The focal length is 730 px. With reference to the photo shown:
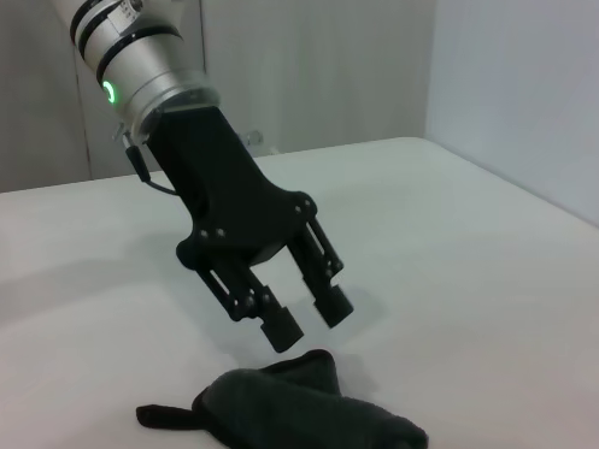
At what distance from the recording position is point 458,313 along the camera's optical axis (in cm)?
55.8

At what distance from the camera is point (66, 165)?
6.710ft

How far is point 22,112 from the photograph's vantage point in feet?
6.37

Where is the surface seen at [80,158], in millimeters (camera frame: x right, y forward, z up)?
(-615, 2044, 186)

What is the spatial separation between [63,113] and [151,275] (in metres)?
1.49

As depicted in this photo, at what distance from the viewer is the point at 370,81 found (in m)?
1.23

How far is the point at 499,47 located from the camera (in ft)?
2.58

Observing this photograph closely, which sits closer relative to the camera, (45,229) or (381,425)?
(381,425)

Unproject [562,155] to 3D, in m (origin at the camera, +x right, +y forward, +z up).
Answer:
(0.258, 0.722, 0.068)

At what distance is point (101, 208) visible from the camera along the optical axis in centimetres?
72.8

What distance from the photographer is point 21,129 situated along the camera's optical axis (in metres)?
1.96

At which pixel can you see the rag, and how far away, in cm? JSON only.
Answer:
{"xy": [311, 432], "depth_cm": 39.0}

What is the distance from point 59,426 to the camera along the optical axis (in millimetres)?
442

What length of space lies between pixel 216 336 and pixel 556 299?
0.878 ft

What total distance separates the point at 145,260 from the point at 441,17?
485mm

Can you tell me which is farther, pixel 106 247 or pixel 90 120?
pixel 90 120

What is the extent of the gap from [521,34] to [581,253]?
24.4cm

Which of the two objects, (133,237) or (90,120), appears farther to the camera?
(90,120)
